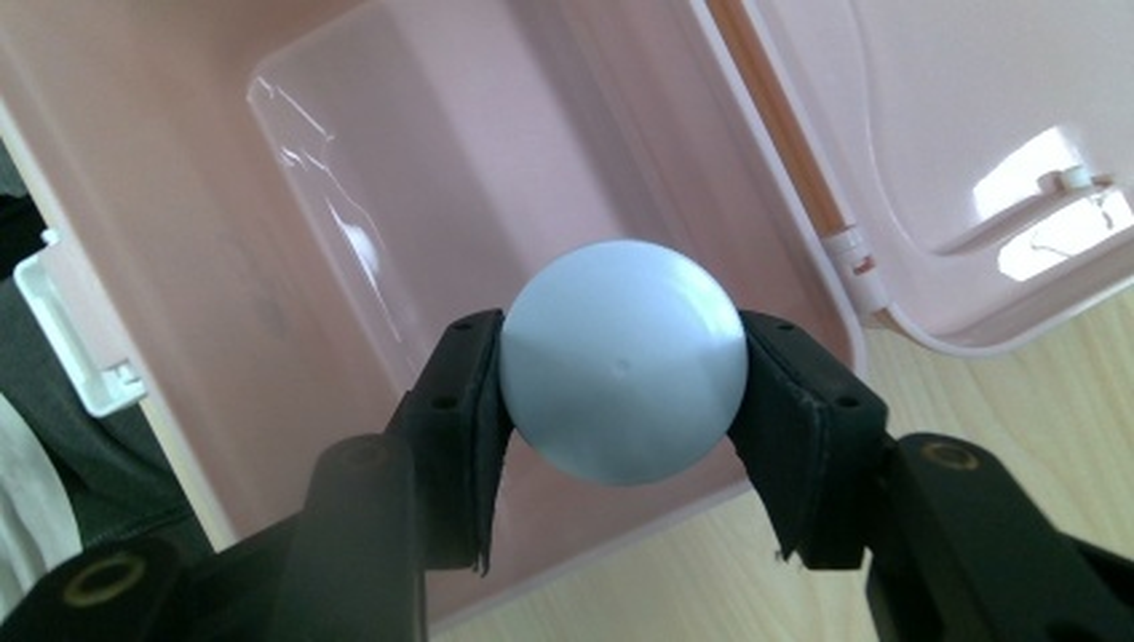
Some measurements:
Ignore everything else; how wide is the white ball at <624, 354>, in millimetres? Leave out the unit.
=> 38
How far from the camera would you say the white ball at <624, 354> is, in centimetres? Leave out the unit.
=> 8.8
